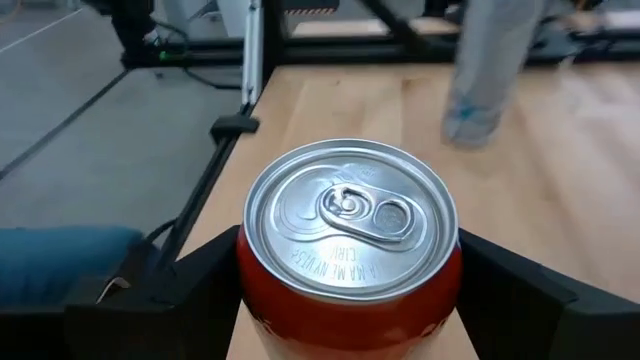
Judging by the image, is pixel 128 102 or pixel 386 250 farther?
pixel 128 102

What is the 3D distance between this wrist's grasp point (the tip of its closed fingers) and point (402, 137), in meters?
0.282

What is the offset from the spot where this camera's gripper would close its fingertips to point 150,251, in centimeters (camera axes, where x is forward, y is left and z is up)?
(15.9, 14.9, -3.9)

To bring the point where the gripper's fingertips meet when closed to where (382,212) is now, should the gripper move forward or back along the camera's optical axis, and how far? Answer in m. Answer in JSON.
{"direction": "back", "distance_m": 0.026}

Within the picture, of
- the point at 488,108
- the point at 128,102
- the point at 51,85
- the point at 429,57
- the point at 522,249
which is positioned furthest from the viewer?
the point at 51,85

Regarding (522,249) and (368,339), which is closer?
(368,339)

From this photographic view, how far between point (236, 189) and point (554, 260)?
0.284 meters

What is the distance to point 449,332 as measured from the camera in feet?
0.722

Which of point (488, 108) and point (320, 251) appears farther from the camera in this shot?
point (488, 108)

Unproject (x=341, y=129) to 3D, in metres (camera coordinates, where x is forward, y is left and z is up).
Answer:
(0.390, -0.028, 0.063)

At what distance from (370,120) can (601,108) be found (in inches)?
10.44

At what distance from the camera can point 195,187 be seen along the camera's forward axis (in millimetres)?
342

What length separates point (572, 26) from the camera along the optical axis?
19.33 inches

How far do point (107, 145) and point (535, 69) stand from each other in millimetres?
1943

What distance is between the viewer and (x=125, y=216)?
4.493ft

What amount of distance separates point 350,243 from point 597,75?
518 millimetres

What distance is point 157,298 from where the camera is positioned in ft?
0.200

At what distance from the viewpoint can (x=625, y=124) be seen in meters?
0.351

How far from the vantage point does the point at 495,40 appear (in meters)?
0.270

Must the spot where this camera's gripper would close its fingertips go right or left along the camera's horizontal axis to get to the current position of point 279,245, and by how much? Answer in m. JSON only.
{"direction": "left", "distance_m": 0.020}

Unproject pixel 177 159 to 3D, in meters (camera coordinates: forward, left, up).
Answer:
(1.608, 0.692, 0.112)

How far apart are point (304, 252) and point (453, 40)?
0.525m

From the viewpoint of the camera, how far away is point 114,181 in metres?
1.537

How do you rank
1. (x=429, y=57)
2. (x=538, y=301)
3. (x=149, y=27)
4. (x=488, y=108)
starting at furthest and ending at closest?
1. (x=149, y=27)
2. (x=429, y=57)
3. (x=488, y=108)
4. (x=538, y=301)

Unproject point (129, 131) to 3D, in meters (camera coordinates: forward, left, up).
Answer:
(1.828, 1.060, 0.285)

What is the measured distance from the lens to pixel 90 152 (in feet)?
5.652

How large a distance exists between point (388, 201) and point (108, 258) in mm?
238
